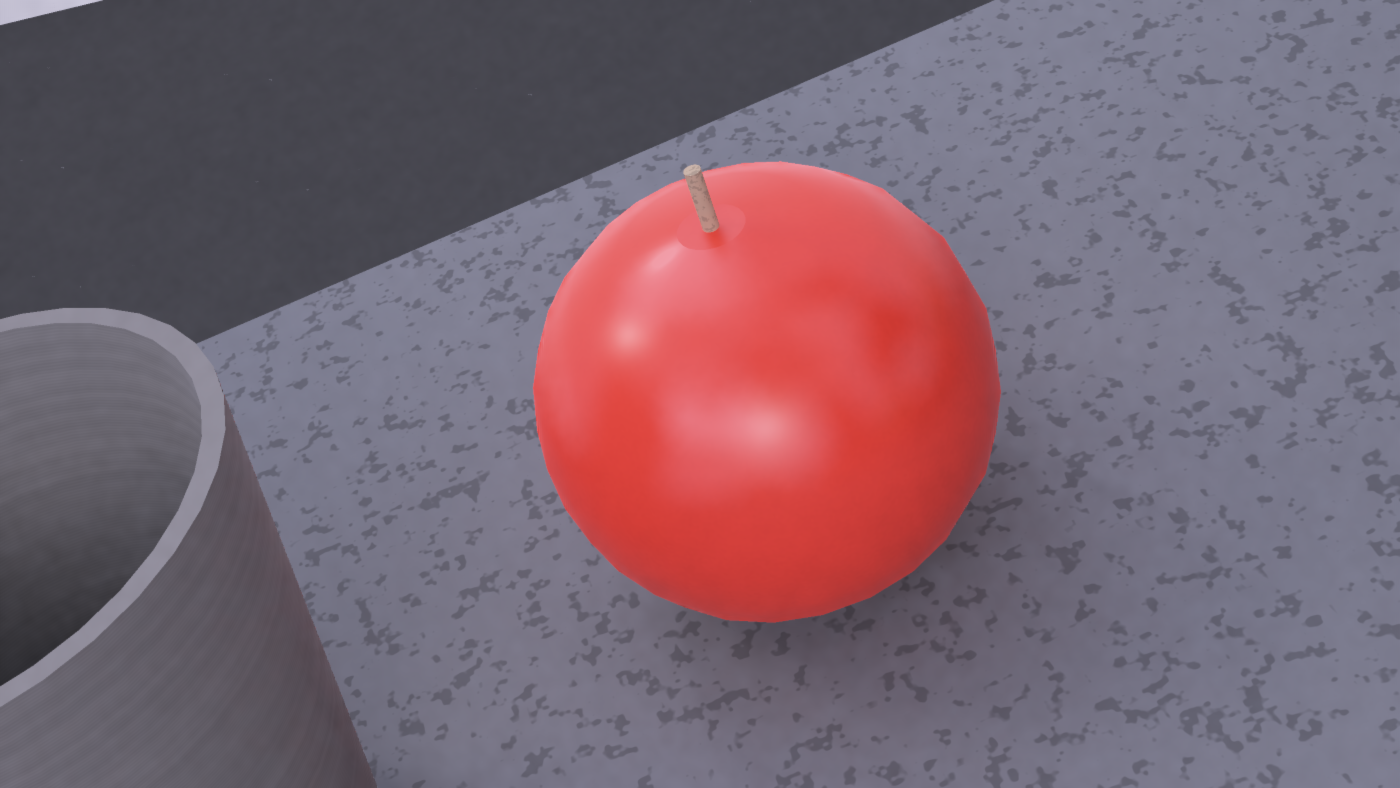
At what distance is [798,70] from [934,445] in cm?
190.2

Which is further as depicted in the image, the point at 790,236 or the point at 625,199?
the point at 625,199

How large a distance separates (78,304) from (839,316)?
204.5 centimetres

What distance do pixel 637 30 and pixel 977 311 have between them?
2.049 m

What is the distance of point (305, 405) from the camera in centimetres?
38.2

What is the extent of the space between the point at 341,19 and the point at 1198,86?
2235 millimetres

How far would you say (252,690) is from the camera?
0.241m

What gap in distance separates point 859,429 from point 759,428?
0.045 ft

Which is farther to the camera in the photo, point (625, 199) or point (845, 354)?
point (625, 199)

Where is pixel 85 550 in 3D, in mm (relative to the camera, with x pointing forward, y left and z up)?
(284, 89, -23)

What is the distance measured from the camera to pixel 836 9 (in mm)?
2210

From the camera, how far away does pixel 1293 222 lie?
13.58 inches

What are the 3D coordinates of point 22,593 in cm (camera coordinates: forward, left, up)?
(28.4, 9.8, -2.9)

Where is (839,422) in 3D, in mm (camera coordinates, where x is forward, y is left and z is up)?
(267, -19, -4)

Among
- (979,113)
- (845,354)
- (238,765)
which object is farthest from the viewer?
(979,113)

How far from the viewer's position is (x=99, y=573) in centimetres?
28.7

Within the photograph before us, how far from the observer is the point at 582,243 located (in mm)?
397

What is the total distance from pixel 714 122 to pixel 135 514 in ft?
0.576

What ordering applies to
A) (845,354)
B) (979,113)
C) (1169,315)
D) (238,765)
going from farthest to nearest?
(979,113) → (1169,315) → (845,354) → (238,765)

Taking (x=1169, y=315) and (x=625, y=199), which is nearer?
(x=1169, y=315)

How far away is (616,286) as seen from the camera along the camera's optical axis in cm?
27.9

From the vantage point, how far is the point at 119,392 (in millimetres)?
266

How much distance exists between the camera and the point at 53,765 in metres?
0.219
